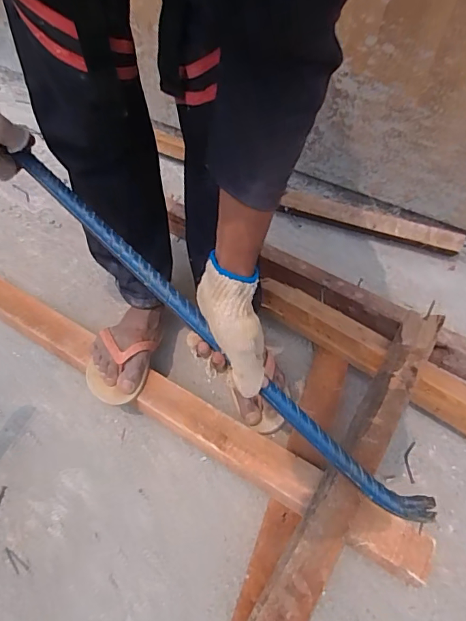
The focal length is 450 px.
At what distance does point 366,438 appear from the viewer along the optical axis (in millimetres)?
573

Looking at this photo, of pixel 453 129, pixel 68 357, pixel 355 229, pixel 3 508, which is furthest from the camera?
pixel 355 229

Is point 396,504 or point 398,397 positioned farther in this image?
point 398,397

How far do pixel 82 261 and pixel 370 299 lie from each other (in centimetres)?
56.5

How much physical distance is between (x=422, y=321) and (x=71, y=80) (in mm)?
565

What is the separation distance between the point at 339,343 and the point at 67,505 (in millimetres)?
475

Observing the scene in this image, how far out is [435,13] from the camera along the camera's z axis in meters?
0.736

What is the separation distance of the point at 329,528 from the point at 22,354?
0.570m

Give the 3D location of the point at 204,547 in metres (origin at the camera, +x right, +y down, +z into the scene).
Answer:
(-0.038, 0.319, 0.585)

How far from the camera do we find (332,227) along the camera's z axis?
1.003 metres

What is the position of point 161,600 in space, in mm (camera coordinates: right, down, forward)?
(-90, 365, 543)

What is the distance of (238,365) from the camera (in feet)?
1.549

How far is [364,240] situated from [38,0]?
73.6 cm

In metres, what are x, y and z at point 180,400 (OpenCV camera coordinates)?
(-0.079, 0.135, 0.662)

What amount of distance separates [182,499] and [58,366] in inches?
12.23

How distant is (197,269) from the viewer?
669 millimetres

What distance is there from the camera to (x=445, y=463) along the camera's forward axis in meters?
0.689

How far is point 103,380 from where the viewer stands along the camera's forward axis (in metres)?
0.656

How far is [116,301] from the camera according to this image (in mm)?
850

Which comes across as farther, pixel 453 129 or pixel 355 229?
pixel 355 229

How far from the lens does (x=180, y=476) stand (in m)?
0.645

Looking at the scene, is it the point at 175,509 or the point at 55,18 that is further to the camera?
the point at 175,509

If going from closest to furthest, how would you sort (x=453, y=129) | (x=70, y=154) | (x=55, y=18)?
(x=55, y=18), (x=70, y=154), (x=453, y=129)
